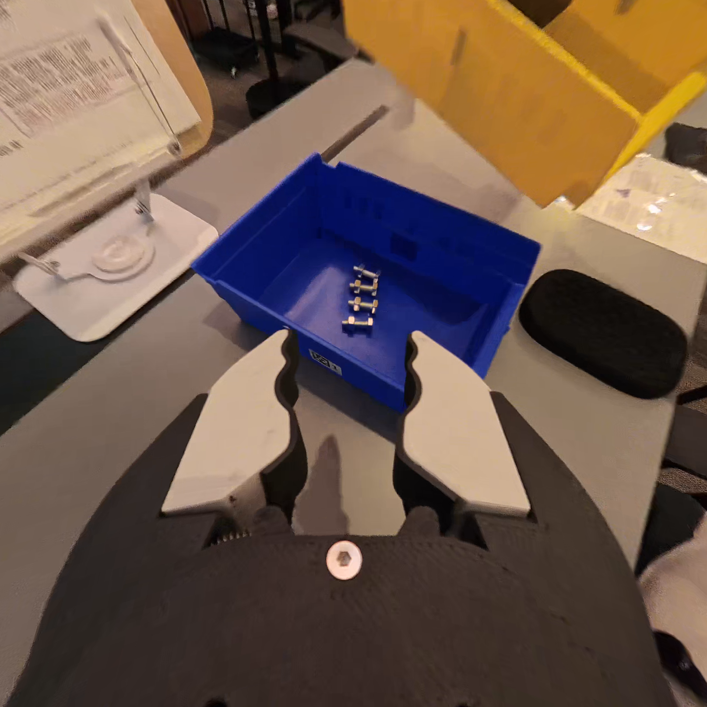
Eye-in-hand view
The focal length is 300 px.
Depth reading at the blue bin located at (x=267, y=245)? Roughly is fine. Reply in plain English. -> Its depth is about 36 cm.
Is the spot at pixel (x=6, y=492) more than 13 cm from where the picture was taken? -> yes
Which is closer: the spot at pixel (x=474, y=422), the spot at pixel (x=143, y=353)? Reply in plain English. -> the spot at pixel (x=474, y=422)
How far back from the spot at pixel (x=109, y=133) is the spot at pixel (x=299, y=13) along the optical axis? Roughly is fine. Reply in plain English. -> My estimate is 201 cm.
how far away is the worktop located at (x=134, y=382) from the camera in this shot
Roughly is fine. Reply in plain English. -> Close to 34 cm.
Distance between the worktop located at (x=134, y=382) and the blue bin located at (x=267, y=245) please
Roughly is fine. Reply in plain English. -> Approximately 22 cm.
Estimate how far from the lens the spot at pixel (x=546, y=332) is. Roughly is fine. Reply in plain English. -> Around 36 cm.
